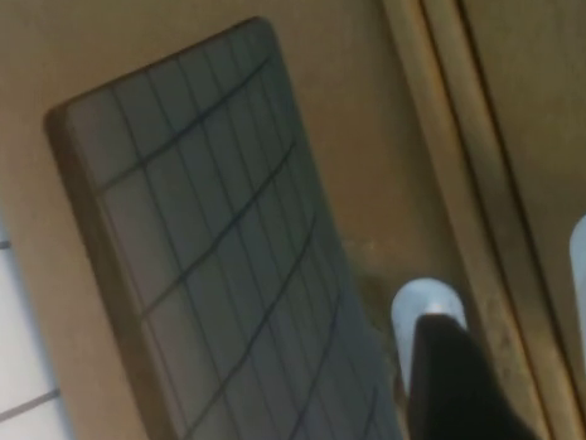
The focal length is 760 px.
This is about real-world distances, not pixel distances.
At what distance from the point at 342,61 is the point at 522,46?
1.50 inches

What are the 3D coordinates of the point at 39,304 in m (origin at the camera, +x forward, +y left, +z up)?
(0.230, 0.077, -0.026)

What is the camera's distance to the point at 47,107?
0.699ft

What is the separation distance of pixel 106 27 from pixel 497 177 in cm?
10.7

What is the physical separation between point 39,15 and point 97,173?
4.6 cm

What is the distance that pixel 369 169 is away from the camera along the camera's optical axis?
6.89 inches

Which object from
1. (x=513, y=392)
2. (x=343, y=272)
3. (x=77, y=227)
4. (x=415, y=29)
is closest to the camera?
(x=513, y=392)

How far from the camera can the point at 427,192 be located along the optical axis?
0.170 m

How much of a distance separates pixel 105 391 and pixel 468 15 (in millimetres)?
145

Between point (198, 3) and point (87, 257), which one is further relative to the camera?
point (87, 257)

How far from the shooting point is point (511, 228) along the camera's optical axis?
16.4 centimetres

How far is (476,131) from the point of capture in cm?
16.4

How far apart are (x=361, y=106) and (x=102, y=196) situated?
0.081m

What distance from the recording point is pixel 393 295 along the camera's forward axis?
0.178 m

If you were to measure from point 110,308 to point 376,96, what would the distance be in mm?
100

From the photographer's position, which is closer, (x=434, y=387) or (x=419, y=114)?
(x=434, y=387)

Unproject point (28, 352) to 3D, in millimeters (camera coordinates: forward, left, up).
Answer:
(238, 84, -42)

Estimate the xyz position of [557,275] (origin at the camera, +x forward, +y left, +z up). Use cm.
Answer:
(16.2, -5.5, -1.2)

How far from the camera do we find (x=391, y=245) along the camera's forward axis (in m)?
0.176

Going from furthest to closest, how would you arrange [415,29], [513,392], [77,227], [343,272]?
1. [77,227]
2. [343,272]
3. [415,29]
4. [513,392]

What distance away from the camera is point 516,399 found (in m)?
0.075

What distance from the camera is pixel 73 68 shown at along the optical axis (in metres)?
0.207
